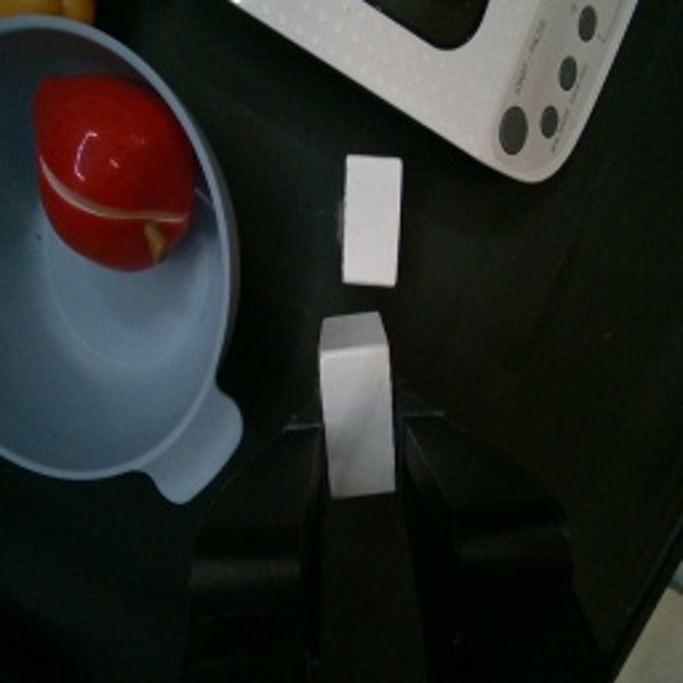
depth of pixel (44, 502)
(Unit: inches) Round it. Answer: around 9 inches
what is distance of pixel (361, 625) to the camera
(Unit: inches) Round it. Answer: around 9 inches
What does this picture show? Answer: A black gripper holds a white block above a dark surface, near another white block, a blue-grey bowl with a shiny red object in it, and part of a white device with round grey buttons.
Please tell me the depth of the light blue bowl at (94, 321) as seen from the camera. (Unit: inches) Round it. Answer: around 8 inches
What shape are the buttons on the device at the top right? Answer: The buttons are round.
